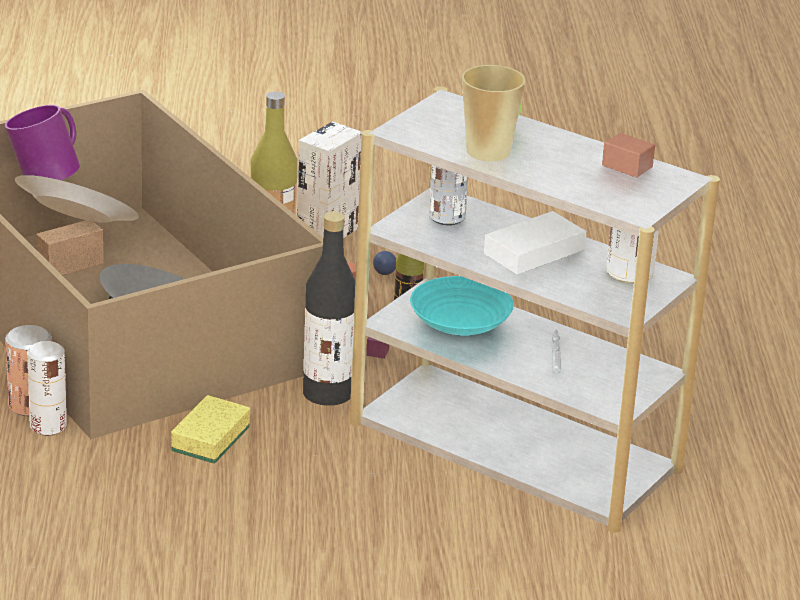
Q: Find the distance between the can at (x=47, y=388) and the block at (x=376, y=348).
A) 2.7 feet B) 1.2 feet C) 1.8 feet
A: C)
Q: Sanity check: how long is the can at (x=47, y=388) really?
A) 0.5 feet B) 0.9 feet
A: A)
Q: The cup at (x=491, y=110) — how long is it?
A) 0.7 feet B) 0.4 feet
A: B)
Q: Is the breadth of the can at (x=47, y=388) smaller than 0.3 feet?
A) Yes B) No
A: A)
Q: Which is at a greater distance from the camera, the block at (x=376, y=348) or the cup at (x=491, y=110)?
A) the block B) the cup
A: A)
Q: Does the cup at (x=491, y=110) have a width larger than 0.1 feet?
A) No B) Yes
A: B)
